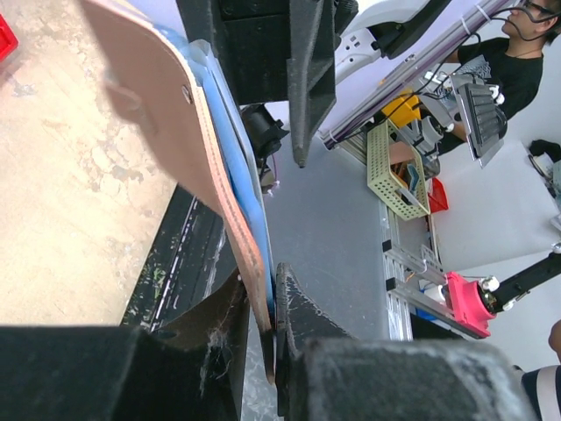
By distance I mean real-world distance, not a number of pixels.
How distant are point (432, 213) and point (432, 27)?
2984 mm

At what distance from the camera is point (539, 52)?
4.641 ft

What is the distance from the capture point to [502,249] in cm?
269.7

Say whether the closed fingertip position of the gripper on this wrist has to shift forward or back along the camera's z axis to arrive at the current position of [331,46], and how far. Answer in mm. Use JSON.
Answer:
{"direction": "forward", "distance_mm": 41}

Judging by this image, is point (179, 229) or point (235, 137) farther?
point (179, 229)

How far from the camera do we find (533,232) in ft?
8.385

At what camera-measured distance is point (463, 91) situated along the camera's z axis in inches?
26.07

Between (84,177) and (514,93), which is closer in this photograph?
(84,177)

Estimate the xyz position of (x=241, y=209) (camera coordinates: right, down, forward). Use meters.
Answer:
(-0.013, -0.001, 0.104)

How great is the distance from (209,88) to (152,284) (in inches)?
17.11

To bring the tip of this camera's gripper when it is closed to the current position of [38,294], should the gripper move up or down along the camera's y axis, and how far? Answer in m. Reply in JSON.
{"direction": "down", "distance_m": 0.067}

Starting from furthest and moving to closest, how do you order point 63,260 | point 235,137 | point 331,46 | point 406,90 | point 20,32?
point 406,90
point 20,32
point 63,260
point 331,46
point 235,137

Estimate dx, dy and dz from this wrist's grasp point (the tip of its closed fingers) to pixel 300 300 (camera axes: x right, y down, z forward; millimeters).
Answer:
(13, 1, -48)

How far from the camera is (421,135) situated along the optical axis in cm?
144.4

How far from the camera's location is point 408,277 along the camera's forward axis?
3.059ft

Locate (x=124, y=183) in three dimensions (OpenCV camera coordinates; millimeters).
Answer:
(-244, -45, 516)

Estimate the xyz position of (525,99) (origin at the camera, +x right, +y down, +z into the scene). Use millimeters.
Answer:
(1073, -508, 1502)

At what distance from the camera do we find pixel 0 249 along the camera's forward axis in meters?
0.381

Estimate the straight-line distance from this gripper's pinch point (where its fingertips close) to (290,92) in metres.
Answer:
0.080

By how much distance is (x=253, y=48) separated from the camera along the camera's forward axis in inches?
7.72

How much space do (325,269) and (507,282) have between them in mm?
557

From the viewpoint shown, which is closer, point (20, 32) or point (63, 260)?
point (63, 260)

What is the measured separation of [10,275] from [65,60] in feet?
1.187

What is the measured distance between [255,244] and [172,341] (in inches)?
1.71

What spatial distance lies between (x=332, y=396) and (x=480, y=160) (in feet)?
2.518

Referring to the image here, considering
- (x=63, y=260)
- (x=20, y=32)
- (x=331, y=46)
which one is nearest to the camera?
(x=331, y=46)

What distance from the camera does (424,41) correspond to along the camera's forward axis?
74.4 cm
